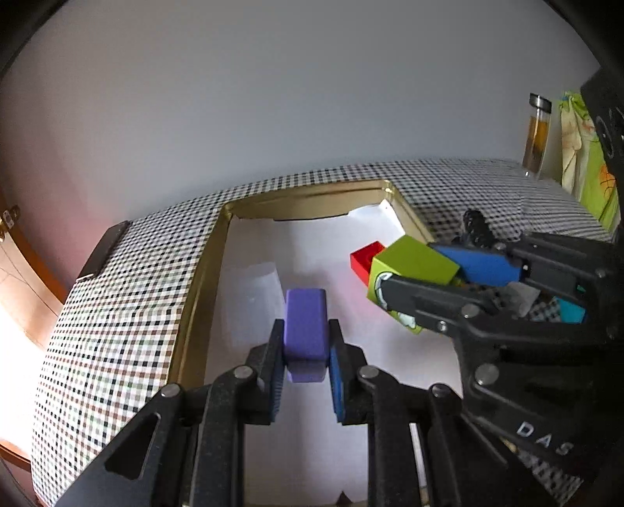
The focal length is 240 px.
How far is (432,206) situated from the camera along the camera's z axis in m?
0.281

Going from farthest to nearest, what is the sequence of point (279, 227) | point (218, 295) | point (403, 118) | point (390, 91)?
point (403, 118) > point (390, 91) > point (279, 227) > point (218, 295)

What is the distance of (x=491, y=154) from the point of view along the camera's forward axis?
39.5cm

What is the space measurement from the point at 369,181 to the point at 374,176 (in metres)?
0.131

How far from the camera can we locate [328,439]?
119 millimetres

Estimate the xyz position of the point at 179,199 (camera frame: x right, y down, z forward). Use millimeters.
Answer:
(-249, -133, 414)

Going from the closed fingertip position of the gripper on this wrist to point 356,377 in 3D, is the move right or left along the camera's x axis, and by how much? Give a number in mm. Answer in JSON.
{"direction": "right", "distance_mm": 18}

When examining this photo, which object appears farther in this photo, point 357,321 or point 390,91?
point 390,91

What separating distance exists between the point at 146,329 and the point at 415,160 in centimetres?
51.1

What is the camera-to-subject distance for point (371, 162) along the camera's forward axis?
15.94 inches

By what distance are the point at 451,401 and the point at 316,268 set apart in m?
0.176

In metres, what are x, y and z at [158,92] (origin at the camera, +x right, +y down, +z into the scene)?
(-0.247, -0.293, 0.264)

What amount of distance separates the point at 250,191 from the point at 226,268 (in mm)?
198

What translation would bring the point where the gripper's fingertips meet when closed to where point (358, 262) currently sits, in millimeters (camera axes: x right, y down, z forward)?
(44, -38, 61)

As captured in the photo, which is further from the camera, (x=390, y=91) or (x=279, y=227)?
(x=390, y=91)

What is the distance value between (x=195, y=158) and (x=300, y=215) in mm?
252

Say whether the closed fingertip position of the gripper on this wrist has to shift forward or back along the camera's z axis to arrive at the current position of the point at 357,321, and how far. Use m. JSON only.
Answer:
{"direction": "forward", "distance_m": 0.048}

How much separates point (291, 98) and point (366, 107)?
12.9 cm

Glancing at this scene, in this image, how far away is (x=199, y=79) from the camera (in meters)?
0.268

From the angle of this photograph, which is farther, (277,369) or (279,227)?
(279,227)

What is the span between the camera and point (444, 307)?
0.079 metres

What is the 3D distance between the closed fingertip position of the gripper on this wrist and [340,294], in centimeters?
7.5

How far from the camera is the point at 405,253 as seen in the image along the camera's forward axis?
0.361 ft

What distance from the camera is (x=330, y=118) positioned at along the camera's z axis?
347mm

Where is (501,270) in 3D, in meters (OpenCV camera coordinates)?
(0.093, 0.002, 0.085)

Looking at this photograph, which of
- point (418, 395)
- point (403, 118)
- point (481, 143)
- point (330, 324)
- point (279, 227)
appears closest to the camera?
point (418, 395)

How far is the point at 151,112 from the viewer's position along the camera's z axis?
285 mm
